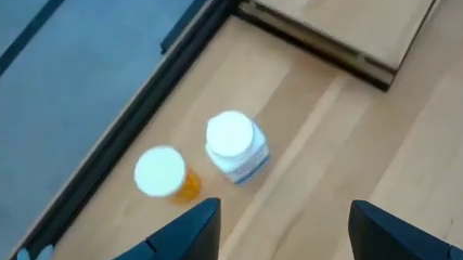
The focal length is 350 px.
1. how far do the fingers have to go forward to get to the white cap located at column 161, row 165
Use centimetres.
approximately 18.4 cm
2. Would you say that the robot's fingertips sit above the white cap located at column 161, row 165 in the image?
no
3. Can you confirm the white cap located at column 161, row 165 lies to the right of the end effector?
no
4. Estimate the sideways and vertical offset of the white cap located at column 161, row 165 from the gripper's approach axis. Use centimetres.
9.1 cm left, then 5.5 cm down
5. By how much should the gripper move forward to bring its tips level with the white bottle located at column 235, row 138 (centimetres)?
approximately 17.5 cm
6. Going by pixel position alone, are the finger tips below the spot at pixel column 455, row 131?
yes
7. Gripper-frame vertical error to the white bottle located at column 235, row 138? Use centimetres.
2.8 cm down
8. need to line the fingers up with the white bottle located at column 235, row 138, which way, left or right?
left
